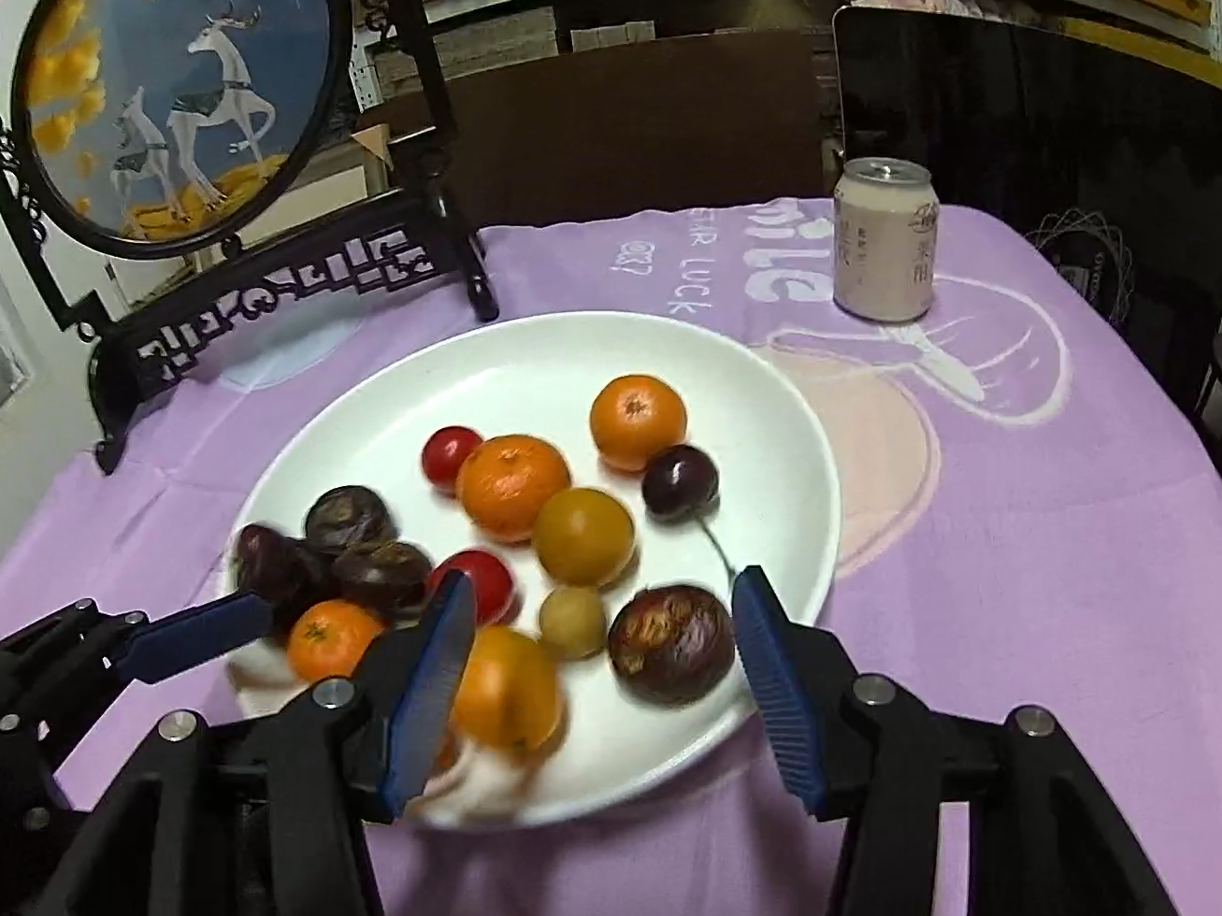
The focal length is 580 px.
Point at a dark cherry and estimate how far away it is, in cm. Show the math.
Position in the image: (680, 482)
Endpoints: (640, 492), (719, 476)
Apparent size = √((719 − 640)² + (492 − 476)²) = 81 px
Physical size ≈ 3.1 cm
Depth = focal length × physical size ÷ apparent size = 580 × 3.1 ÷ 81 = 22.2 cm
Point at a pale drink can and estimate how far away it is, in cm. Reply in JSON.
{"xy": [885, 237], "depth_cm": 28.1}
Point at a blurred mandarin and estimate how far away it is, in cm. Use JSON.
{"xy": [508, 694], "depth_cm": 14.9}
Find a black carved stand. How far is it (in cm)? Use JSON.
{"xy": [176, 78], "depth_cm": 27.0}
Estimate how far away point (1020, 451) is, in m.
0.214
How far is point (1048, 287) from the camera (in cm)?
30.5
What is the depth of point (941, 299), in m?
0.319
